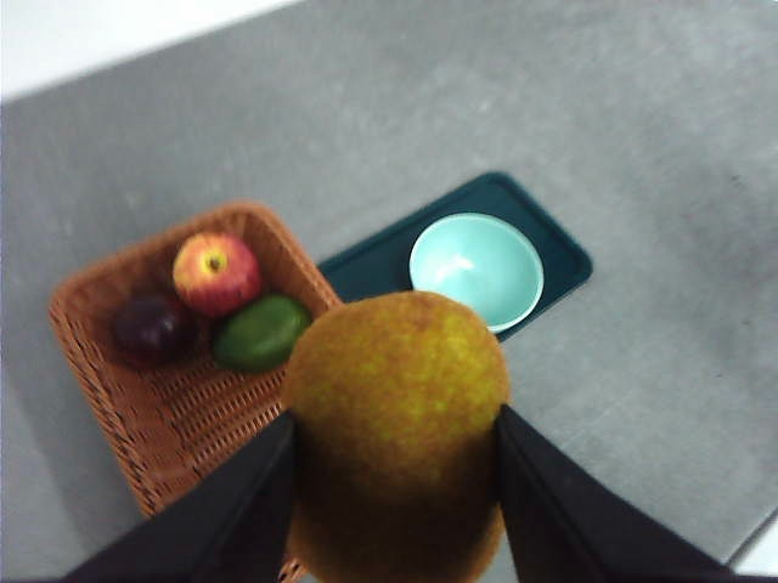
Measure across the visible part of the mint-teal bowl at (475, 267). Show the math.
Physical size ≈ 12.3 cm
Opposite edges: (421, 233), (540, 299)
Size in pixels = √((540 − 421)² + (299 − 233)²) = 136 px
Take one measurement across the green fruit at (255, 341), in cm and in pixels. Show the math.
Physical size ≈ 7.0 cm
Opposite edges: (236, 370), (285, 297)
Size in pixels = √((285 − 236)² + (370 − 297)²) = 88 px
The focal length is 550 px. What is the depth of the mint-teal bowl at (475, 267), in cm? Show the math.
Distance from the camera = focal length × physical size / size in pixels = 550 × 12.3 / 136 = 49.7 cm
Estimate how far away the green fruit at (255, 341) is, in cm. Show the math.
Distance from the camera = focal length × physical size / size in pixels = 550 × 7.0 / 88 = 43.8 cm
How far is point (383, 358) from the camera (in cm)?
10.9
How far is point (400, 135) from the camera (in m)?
0.640
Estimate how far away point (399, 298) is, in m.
0.125
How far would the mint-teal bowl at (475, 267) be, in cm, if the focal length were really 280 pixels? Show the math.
Distance from the camera = focal length × physical size / size in pixels = 280 × 12.3 / 136 = 25.3 cm
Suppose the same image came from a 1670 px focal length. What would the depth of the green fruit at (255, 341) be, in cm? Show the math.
Distance from the camera = focal length × physical size / size in pixels = 1670 × 7.0 / 88 = 132.8 cm
